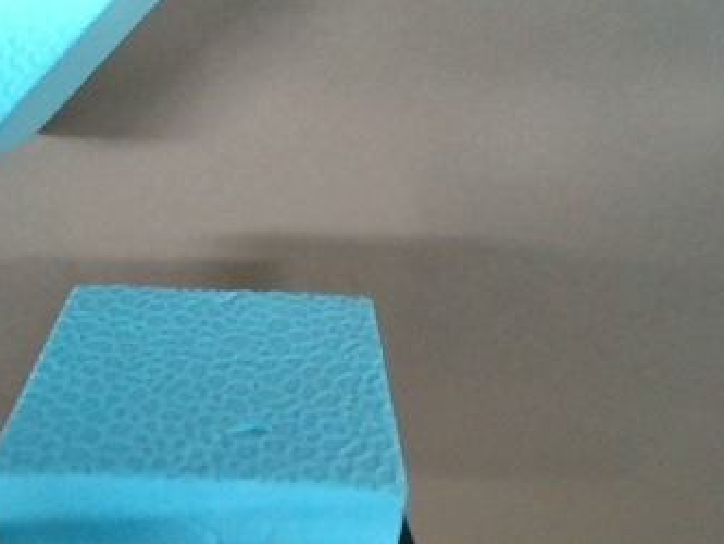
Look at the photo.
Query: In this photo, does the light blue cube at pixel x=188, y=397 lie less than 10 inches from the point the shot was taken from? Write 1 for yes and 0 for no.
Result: 1
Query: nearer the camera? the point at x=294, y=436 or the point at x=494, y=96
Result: The point at x=294, y=436
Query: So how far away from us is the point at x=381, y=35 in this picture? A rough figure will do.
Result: 8 inches
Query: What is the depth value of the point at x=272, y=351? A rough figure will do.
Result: 6 inches
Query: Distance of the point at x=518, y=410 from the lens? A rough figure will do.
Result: 9 inches
